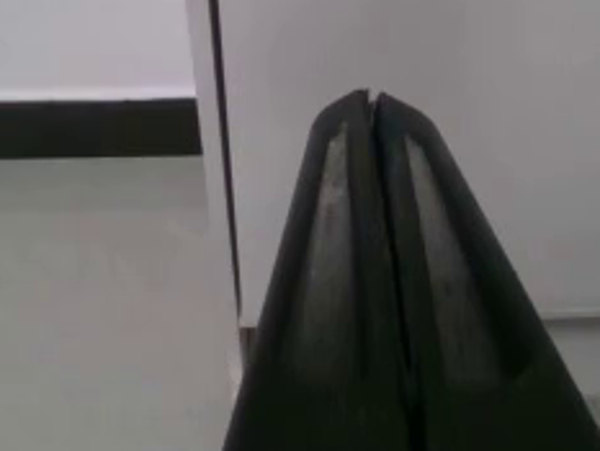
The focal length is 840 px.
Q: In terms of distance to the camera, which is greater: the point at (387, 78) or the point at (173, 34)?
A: the point at (173, 34)
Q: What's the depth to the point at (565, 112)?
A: 16.3 inches
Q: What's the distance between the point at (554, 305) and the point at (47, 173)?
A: 19.6 inches
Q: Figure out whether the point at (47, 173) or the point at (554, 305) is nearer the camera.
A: the point at (554, 305)
